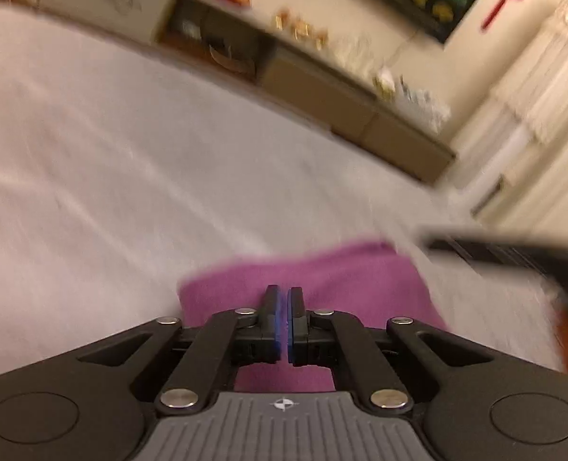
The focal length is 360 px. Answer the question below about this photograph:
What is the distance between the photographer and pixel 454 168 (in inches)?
75.69

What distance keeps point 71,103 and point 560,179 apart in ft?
7.374

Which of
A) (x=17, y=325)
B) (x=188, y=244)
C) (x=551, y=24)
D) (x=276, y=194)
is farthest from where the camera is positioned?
(x=551, y=24)

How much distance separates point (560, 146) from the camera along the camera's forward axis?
1.614 m

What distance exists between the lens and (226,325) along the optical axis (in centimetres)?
9.5

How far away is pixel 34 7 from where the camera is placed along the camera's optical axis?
101.2 centimetres

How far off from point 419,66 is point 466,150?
1.830 feet

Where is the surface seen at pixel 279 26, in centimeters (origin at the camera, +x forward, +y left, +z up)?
(156.0, 2.3, 100.3)

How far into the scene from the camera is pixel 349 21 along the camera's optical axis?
5.292 feet

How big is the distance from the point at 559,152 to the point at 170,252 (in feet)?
7.375

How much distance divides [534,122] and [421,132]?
723 mm

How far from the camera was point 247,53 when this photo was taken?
1.584m

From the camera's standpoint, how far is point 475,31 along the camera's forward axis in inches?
64.54

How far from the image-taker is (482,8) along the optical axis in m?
1.534

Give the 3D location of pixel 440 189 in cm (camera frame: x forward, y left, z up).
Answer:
(197.6, -93.0, 23.6)

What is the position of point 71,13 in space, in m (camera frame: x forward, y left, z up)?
(1.081, 0.885, 0.887)

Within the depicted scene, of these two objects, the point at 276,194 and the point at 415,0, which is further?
the point at 415,0

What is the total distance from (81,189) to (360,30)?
1.837 meters

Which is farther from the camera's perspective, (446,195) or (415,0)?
(446,195)

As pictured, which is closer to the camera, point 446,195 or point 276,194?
point 276,194

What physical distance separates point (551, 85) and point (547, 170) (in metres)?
0.509

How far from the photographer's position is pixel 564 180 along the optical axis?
1.576 metres

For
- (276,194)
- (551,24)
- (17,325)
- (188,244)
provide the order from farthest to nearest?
(551,24)
(276,194)
(188,244)
(17,325)
